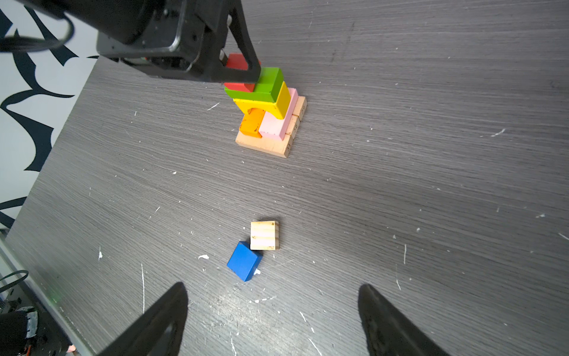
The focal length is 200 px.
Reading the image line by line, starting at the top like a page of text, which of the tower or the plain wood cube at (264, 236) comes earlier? The tower.
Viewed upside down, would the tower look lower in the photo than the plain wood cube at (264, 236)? Yes.
